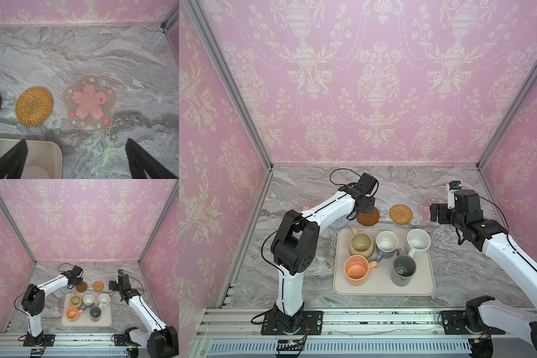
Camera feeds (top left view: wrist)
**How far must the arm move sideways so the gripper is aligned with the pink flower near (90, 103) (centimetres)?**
right by 4.4

